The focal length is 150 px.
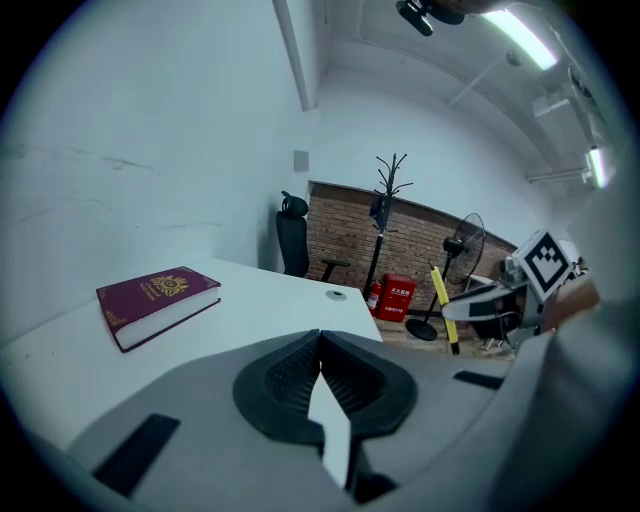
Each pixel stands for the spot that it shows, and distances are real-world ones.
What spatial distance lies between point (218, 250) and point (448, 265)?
206.1cm

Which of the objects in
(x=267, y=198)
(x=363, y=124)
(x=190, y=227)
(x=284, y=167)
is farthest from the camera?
(x=363, y=124)

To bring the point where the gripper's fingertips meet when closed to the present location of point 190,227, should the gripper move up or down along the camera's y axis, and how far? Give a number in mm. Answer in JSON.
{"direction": "up", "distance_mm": 150}

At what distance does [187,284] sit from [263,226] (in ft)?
2.806

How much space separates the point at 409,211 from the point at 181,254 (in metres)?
2.114

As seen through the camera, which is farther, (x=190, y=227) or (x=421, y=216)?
(x=421, y=216)

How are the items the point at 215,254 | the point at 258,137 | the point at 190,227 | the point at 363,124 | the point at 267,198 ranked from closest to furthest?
the point at 190,227
the point at 215,254
the point at 258,137
the point at 267,198
the point at 363,124

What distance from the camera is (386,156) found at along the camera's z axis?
4.761 feet

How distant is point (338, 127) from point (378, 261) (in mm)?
1685

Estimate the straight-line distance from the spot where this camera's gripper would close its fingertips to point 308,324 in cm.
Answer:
22.0

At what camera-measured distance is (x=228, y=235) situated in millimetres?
661

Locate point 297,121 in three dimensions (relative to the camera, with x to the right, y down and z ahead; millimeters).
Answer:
(-216, -1305, 1175)

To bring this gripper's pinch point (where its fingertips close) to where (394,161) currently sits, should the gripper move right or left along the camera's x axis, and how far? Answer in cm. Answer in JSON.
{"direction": "right", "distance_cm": 70.3}

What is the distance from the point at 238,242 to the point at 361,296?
67.5 cm

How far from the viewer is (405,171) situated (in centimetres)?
147.1

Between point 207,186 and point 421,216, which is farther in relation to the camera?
point 421,216

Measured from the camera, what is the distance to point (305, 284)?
514 millimetres

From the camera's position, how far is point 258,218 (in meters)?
0.954

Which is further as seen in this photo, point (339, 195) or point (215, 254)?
point (339, 195)

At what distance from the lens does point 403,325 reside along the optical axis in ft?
5.563

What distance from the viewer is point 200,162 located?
389 mm

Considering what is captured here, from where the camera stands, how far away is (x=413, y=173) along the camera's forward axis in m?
1.467

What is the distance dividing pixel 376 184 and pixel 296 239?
1103 mm

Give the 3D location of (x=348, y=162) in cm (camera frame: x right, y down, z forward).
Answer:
(31.6, -102.4, 149.3)

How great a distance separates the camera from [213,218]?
536 mm

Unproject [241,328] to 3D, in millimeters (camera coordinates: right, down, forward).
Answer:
(-147, 138, 249)

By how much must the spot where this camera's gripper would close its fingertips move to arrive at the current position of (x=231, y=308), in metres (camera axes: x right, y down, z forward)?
(-0.203, 0.064, 0.186)
